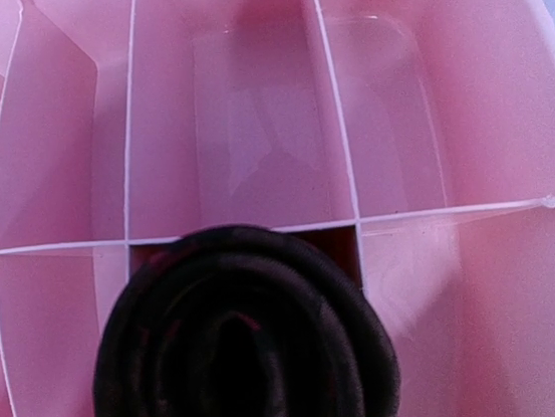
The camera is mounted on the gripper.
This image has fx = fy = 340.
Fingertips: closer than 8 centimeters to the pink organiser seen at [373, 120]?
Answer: no
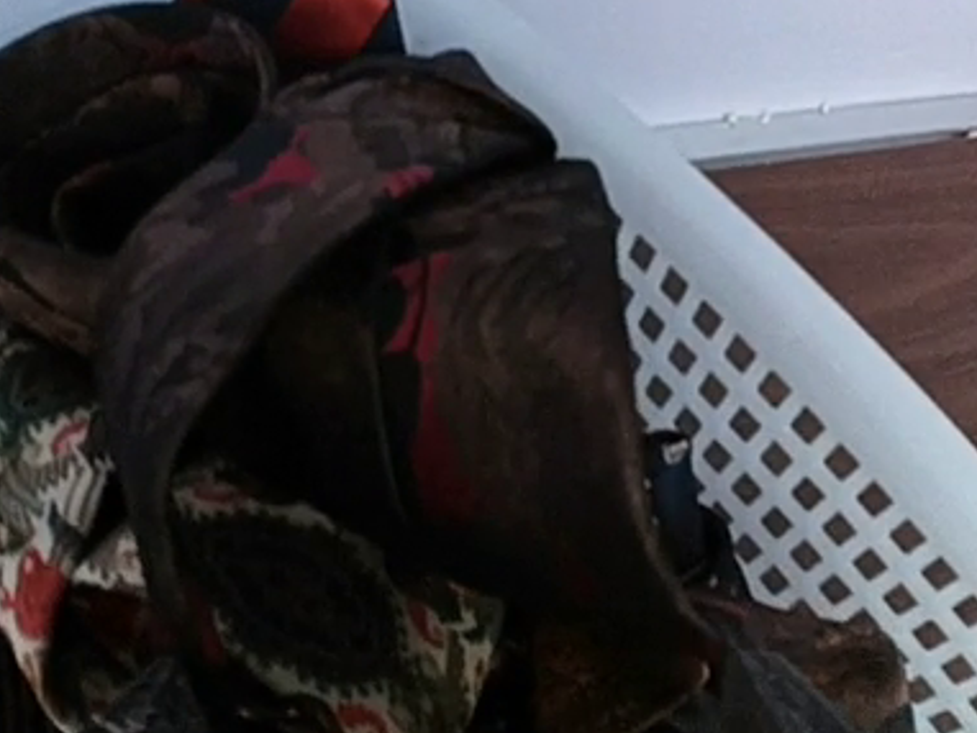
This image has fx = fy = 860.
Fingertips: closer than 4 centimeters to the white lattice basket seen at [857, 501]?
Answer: no
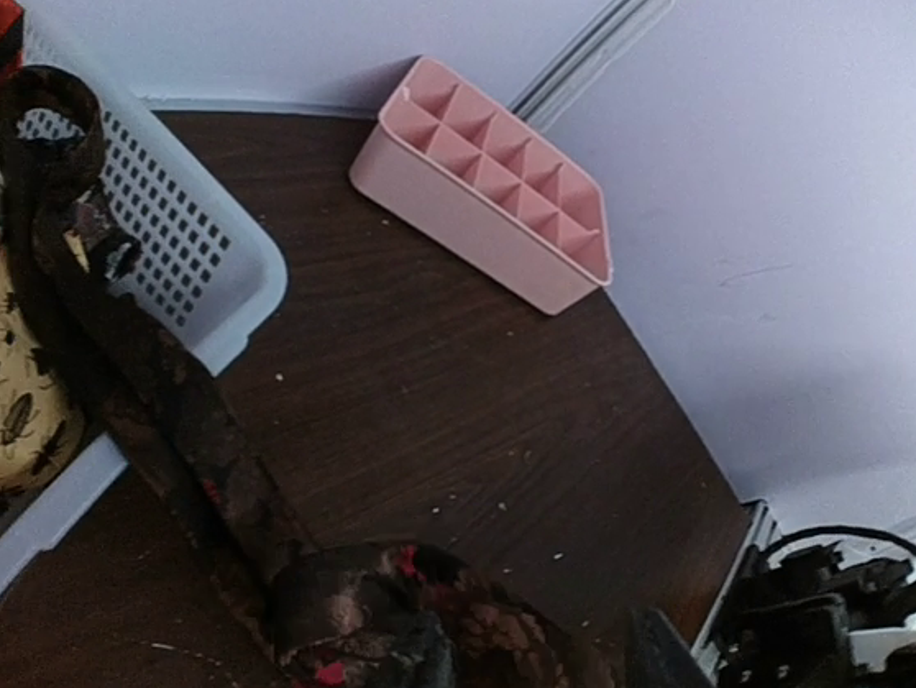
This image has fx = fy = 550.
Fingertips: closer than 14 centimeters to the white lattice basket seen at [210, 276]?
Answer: no
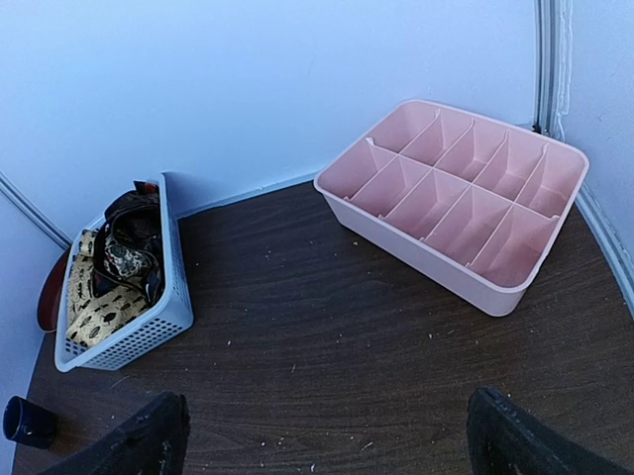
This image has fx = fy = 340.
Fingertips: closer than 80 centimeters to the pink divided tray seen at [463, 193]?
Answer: yes
